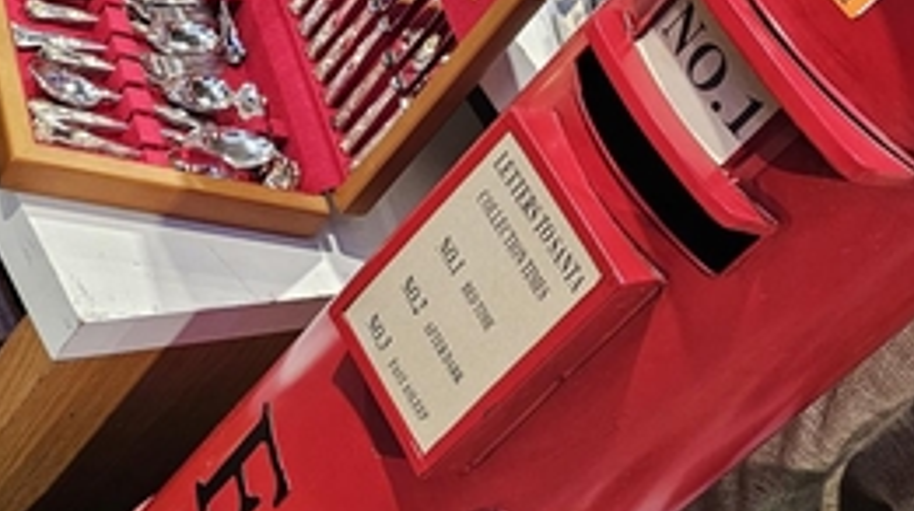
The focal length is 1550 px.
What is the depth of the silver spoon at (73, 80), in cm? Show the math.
Opposite edges: (29, 66), (116, 101)
Physical size across the view ≈ 9.4 cm
Size in the image = √((116 - 29)² + (101 - 66)²) = 94 px
Distance from the camera = focal length × physical size / size in the image = 1550 × 9.4 / 94 = 155.0 cm
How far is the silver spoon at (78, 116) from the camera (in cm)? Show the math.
Opposite edges: (29, 108), (127, 129)
Physical size across the view ≈ 9.9 cm
Size in the image = √((127 - 29)² + (129 - 108)²) = 100 px
Distance from the camera = focal length × physical size / size in the image = 1550 × 9.9 / 100 = 153.4 cm
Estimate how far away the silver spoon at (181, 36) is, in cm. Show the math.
Opposite edges: (144, 33), (218, 38)
Physical size across the view ≈ 8.1 cm
Size in the image = √((218 - 144)² + (38 - 33)²) = 74 px
Distance from the camera = focal length × physical size / size in the image = 1550 × 8.1 / 74 = 169.7 cm
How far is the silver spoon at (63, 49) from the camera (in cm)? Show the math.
Opposite edges: (11, 30), (113, 62)
Physical size across the view ≈ 10.8 cm
Size in the image = √((113 - 11)² + (62 - 30)²) = 107 px
Distance from the camera = focal length × physical size / size in the image = 1550 × 10.8 / 107 = 156.4 cm
